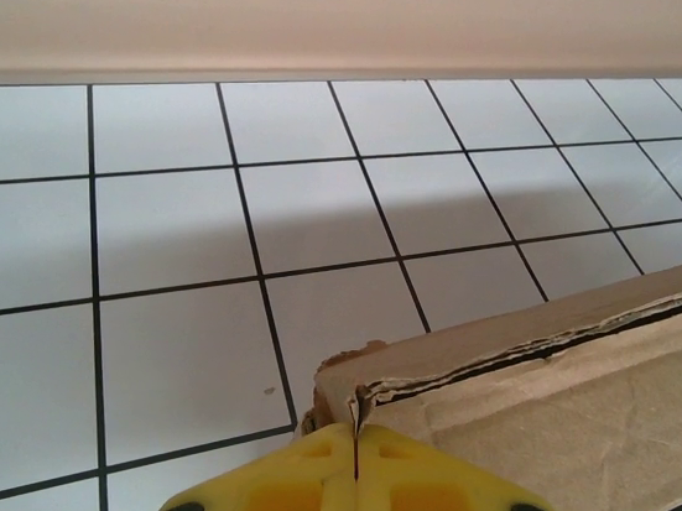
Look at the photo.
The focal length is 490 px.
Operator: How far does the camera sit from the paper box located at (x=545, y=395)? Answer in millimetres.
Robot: 140 millimetres
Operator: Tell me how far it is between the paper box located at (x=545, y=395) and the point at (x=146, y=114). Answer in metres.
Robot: 0.36 metres
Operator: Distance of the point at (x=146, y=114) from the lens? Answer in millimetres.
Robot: 386 millimetres
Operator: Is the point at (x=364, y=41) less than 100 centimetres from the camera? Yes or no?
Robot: yes
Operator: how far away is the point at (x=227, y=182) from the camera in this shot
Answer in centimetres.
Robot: 36 centimetres
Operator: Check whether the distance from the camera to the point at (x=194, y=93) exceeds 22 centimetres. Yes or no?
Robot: yes
